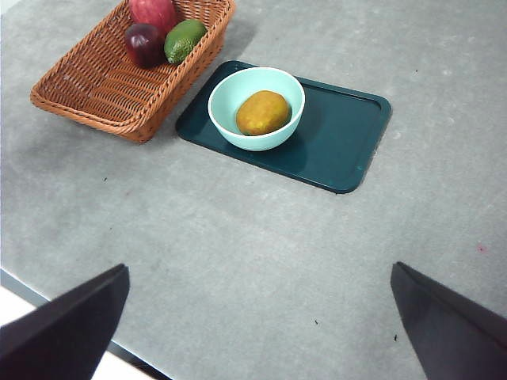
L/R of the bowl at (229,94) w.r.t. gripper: left
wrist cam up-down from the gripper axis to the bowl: 18mm up
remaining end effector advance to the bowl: 377mm
